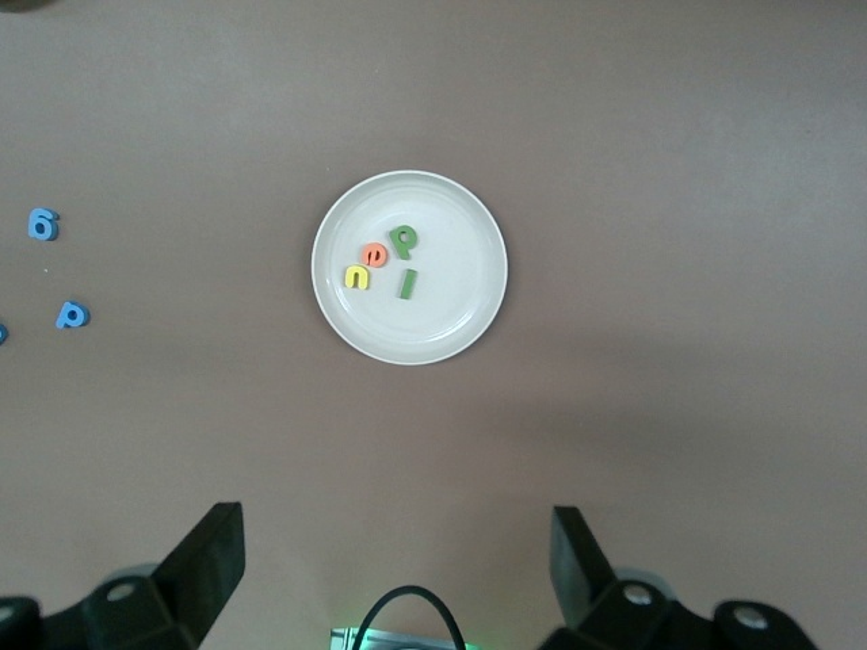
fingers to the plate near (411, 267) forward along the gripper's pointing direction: 39.7 centimetres
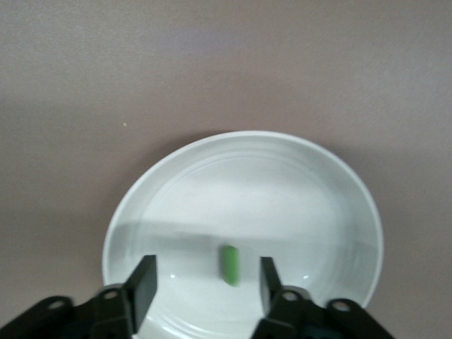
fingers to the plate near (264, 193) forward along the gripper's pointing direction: 4.2 centimetres
